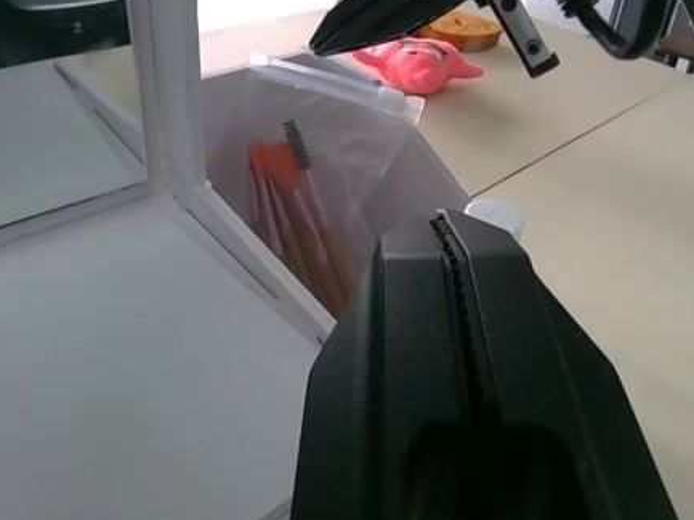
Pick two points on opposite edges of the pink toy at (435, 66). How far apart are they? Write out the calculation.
Actual span: about 10.3 cm
Edge pixels: (371, 66), (476, 66)
Apparent span = 476 - 371 = 105 px
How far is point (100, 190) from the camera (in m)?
0.212
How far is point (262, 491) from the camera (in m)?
0.144
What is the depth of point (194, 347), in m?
0.175
